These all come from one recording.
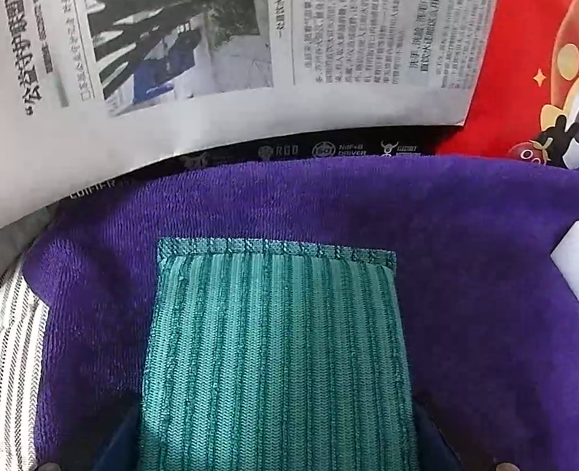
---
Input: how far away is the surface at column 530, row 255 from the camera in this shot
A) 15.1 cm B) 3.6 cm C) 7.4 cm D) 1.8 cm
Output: A)
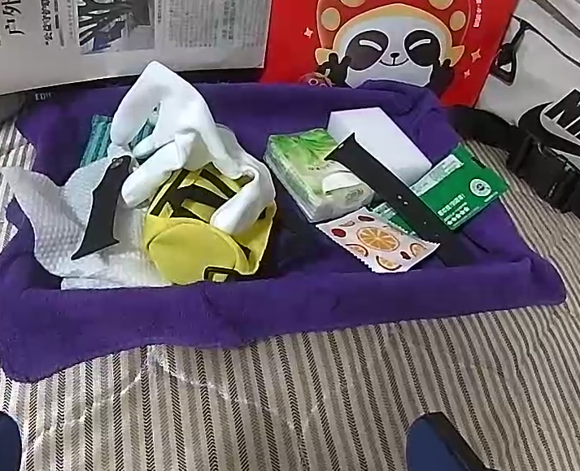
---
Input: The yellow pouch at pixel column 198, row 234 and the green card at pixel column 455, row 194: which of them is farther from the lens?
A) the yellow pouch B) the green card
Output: B)
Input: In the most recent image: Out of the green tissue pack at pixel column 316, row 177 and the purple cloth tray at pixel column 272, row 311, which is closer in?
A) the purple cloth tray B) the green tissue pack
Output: A)
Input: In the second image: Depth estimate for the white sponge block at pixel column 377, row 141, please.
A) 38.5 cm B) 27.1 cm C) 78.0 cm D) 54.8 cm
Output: A)
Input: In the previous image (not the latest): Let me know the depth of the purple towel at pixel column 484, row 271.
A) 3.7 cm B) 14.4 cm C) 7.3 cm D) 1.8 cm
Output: B)
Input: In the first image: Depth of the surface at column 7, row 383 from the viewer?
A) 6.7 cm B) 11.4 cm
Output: B)
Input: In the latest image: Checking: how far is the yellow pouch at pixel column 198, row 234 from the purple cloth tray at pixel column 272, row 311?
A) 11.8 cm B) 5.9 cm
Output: B)
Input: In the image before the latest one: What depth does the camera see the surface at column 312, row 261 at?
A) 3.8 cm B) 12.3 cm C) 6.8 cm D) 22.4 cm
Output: B)
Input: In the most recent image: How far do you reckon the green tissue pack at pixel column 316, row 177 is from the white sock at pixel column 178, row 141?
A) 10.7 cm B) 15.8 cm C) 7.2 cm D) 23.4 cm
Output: A)
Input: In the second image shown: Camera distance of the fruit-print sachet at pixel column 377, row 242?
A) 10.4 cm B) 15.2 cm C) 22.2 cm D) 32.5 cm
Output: D)
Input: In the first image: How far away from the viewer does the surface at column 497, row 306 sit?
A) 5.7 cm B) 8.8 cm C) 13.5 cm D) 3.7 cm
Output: C)
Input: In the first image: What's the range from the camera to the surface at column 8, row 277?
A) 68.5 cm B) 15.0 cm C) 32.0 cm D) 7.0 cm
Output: B)
